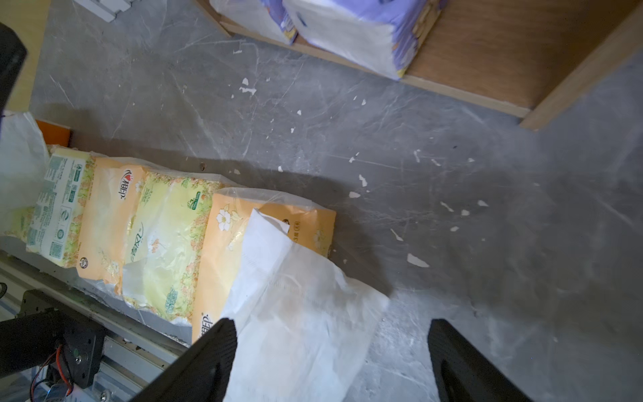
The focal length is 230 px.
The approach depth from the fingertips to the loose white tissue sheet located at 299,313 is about 39 mm.
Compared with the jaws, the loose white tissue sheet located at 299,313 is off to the left.
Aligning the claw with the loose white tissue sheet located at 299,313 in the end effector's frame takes 20 mm to the left and 39 mm down.
